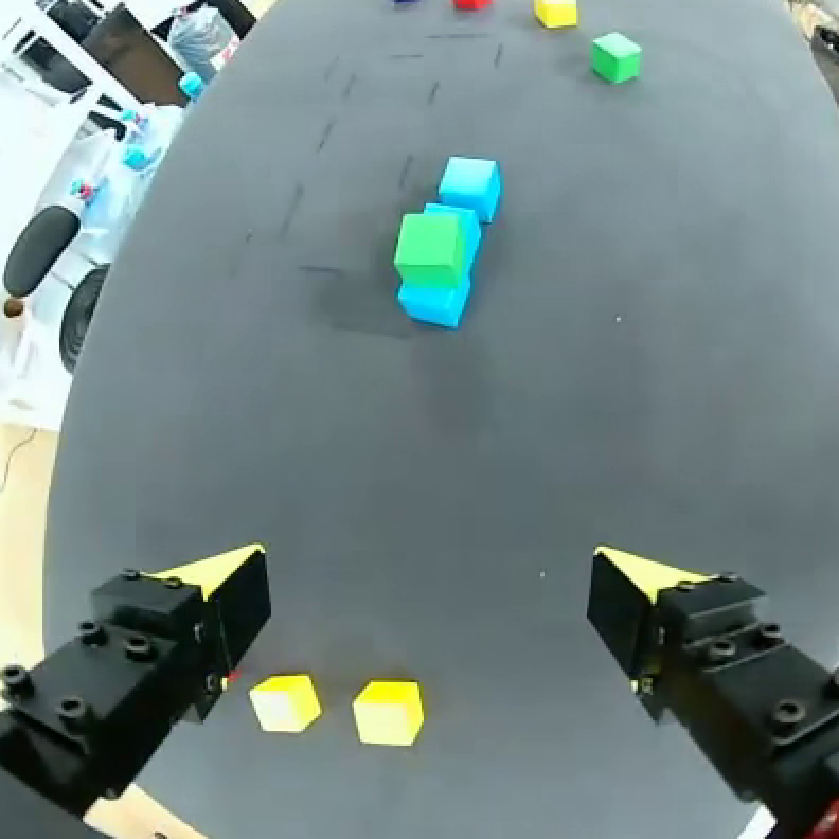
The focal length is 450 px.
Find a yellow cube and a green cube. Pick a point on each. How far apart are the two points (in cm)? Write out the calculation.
Yellow cube: at (390, 715), depth: about 19.3 cm
Green cube: at (429, 259), depth: about 21.0 cm
Offset in the image plane: about 23.9 cm
Depth offset = 21.0 - 19.3 = 1.7 cm
Distance = sqrt(offset in the image plane^2 + depth offset^2) = sqrt(23.9^2 + 1.7^2) = 24.0 cm
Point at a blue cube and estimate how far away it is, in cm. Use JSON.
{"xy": [471, 185], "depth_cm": 24.6}
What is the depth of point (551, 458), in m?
0.23
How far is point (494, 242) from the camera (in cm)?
26.8
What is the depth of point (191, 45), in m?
1.23
